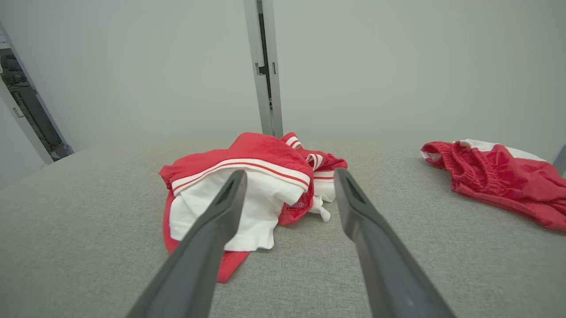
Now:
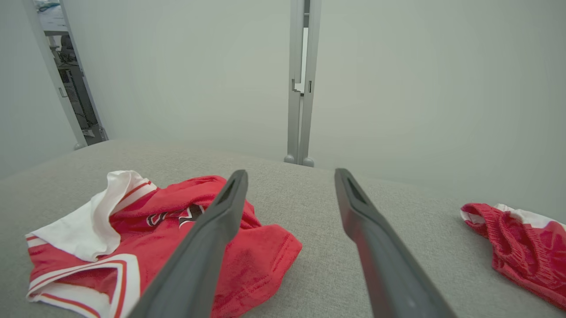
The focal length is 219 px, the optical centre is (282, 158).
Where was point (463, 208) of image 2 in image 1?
[423, 149]
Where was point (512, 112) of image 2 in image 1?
[458, 65]
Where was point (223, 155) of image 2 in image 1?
[200, 144]
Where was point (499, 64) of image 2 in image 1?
[440, 23]
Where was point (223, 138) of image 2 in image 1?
[197, 133]
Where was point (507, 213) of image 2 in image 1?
[458, 142]
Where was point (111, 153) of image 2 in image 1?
[84, 161]
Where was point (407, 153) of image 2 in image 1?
[373, 119]
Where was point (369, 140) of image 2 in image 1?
[338, 112]
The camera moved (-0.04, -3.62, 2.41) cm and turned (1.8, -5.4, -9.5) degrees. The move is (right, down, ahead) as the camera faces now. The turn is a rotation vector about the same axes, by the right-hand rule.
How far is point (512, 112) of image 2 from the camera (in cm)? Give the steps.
Same point in image 1: (458, 65)
Lens distortion: too large to triangulate
Depth by eye ≈ 53.1 cm
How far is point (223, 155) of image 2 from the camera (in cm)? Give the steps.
Same point in image 1: (200, 144)
Lens distortion: small
Without the rotation = (200, 144) rotated by (-1.8, 5.4, 9.5) degrees = (226, 140)
Shift in y = 140 − 155 = -15 px
Pixels from centre = 140 − 158 = -18 px
Depth = (focal length × move down − pixels from centre × move ahead) / shift = (219 × (-3.62) − (-18) × 2.41) / (-15) = (-792.78 − (-43.38)) / (-15) = -749.4 / (-15) = 50.0 cm
